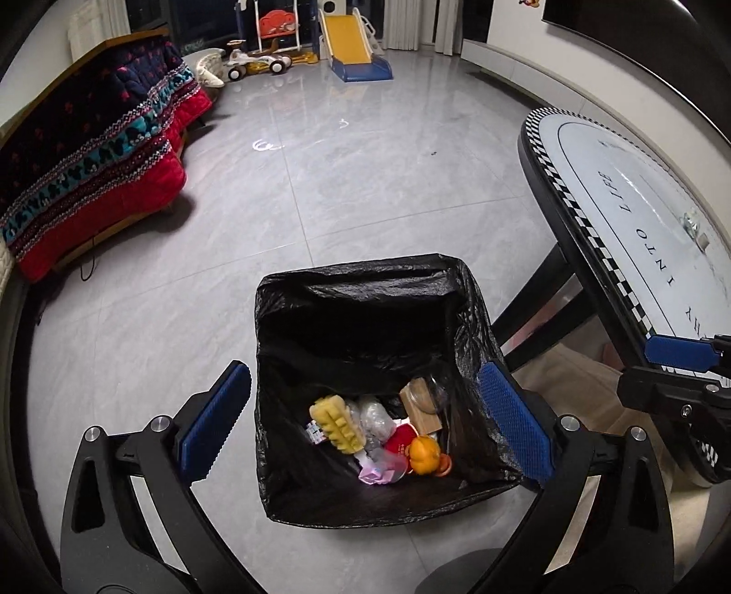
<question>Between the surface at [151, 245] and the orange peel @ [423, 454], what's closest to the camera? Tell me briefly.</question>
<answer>Closer: the orange peel @ [423, 454]</answer>
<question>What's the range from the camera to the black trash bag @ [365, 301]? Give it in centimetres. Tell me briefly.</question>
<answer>It's about 40.1 cm away.</answer>
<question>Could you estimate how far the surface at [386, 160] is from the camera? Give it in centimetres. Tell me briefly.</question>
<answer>Somewhere near 93.1 cm.</answer>
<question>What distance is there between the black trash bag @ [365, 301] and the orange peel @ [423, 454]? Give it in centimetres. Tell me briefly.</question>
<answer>roughly 24.6 cm</answer>
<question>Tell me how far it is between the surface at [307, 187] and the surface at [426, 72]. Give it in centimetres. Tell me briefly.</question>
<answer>Around 186.9 cm.</answer>
